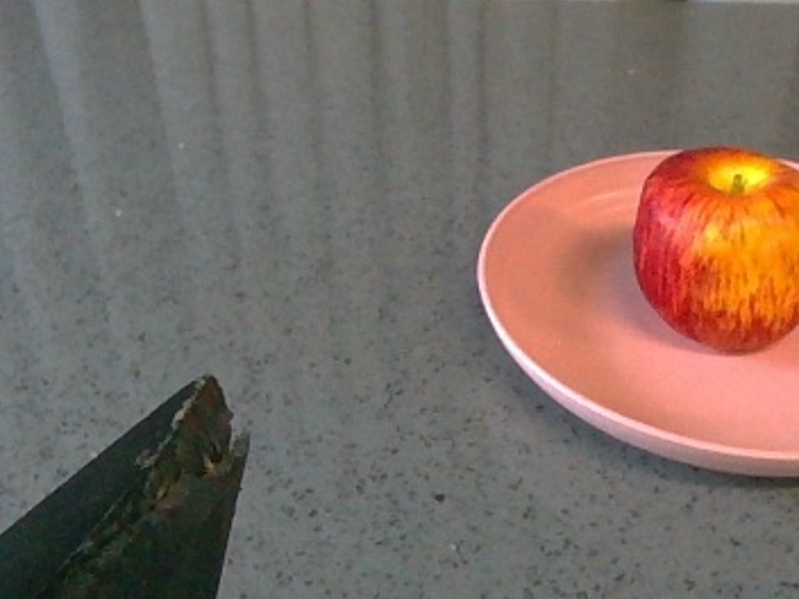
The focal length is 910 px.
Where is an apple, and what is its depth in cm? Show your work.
Position in the image: (732, 225)
Endpoints: (730, 148), (730, 350)
Apparent size = 350 - 148 = 202 px
True size ≈ 7.4 cm
Depth = focal length * true size / apparent size = 910 * 7.4 / 202 = 33.3 cm
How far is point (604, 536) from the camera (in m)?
0.27
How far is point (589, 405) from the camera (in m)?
0.28
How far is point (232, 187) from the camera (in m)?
0.46
